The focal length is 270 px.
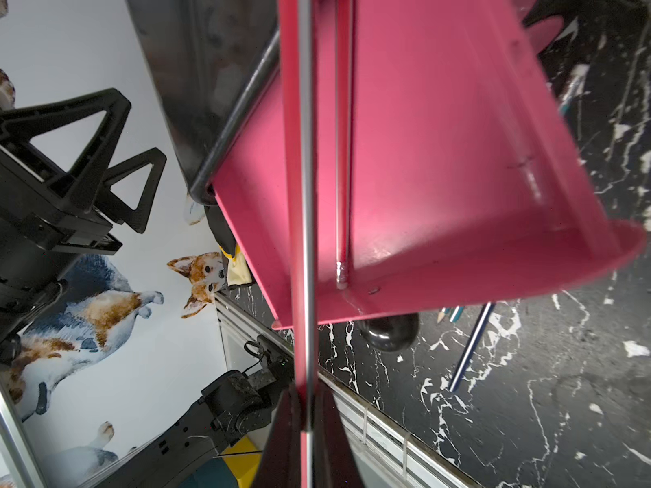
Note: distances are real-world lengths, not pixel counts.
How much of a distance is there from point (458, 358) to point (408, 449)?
152 millimetres

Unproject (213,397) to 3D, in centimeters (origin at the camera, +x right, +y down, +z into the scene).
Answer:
(-17.2, 21.8, 40.4)

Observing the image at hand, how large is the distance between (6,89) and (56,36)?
0.11m

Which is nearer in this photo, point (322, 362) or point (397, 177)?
point (397, 177)

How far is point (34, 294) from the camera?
18.6cm

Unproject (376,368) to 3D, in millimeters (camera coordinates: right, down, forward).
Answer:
(62, 146, 345)

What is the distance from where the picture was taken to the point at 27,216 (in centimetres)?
15.8

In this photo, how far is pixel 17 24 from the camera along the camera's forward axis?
15.05 inches

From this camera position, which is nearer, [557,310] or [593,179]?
[593,179]

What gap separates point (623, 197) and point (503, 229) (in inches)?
4.84

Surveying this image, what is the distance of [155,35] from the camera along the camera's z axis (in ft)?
0.48

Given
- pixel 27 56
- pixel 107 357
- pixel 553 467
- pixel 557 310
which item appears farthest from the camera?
pixel 107 357

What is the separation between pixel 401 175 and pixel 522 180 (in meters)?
0.04

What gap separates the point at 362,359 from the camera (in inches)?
14.14

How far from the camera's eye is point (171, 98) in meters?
0.15

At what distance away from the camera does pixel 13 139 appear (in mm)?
141

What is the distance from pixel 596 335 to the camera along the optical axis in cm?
19.4

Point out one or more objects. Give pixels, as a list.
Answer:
- red pencil (295,190)
